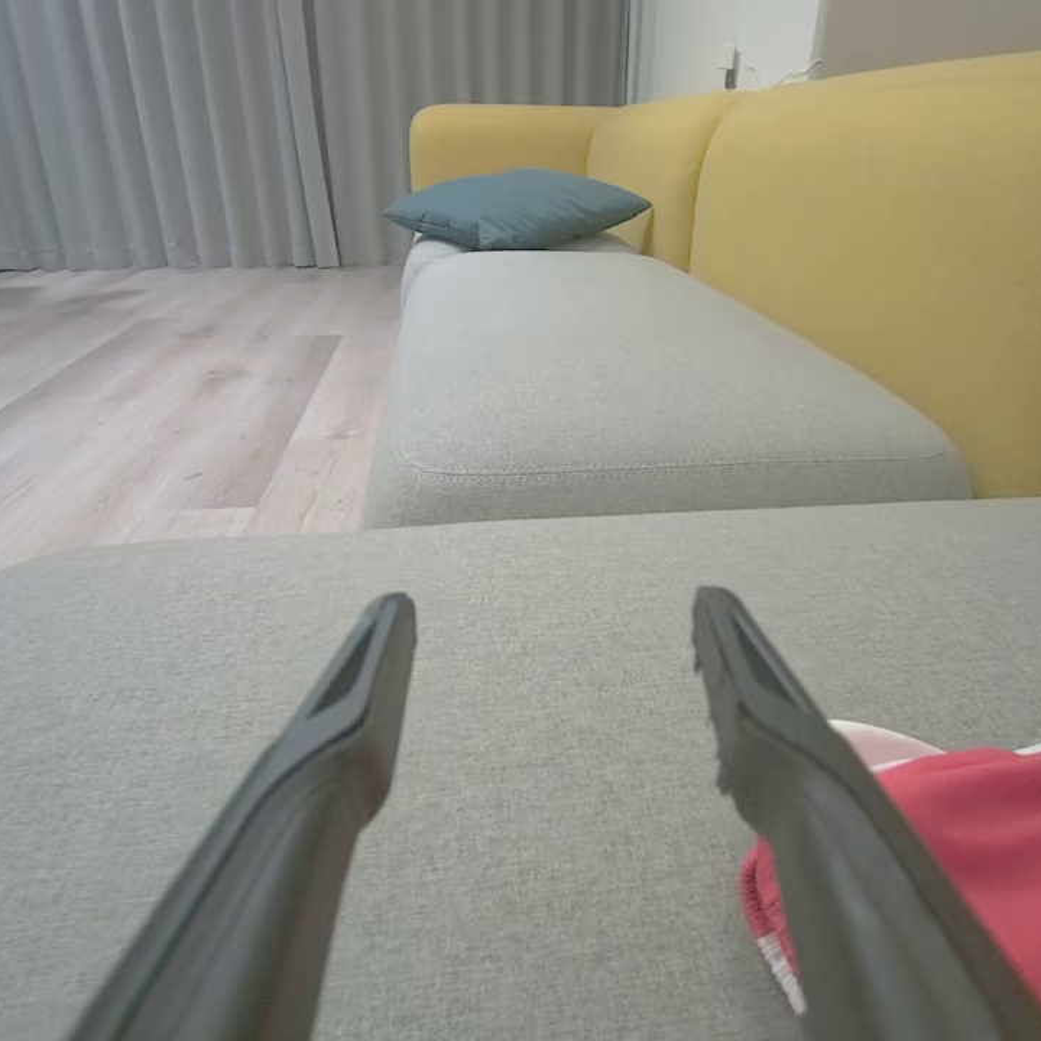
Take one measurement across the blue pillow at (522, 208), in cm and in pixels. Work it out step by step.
Physical span: about 63.9 cm
Endpoints: (388, 208), (647, 208)
Span in the image = 647 - 388 = 259 px
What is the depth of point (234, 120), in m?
3.112
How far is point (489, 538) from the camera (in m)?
0.415
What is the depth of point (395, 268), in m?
3.426
